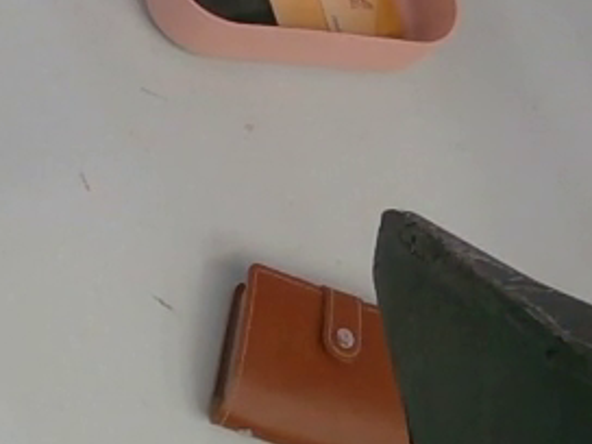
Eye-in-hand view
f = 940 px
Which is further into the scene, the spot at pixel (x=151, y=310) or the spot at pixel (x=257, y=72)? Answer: The spot at pixel (x=257, y=72).
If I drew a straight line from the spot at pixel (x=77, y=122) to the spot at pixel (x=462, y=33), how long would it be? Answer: Approx. 282 millimeters.
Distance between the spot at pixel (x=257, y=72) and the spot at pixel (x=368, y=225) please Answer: Approx. 104 millimeters.
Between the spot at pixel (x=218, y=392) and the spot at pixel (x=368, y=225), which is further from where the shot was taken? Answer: The spot at pixel (x=368, y=225).
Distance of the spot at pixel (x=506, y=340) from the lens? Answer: Approx. 108 millimeters.
